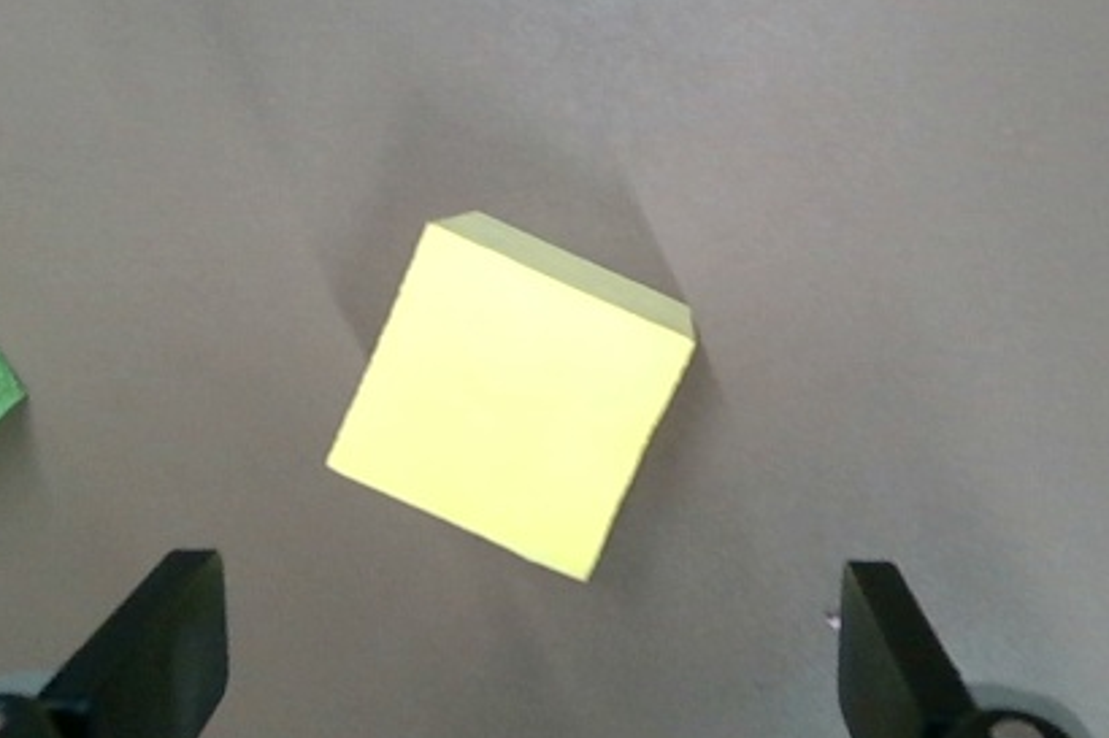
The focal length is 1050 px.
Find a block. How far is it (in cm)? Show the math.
Pixel: (523, 374)
Edges: (384, 332), (641, 447)
Apparent size = √((641 - 384)² + (447 - 332)²) = 282 px
Physical size ≈ 6.2 cm
Distance = focal length · physical size / apparent size = 1050 · 6.2 / 282 = 23.1 cm
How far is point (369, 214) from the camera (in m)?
0.29
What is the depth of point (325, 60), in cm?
29.0
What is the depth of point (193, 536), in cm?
29.9
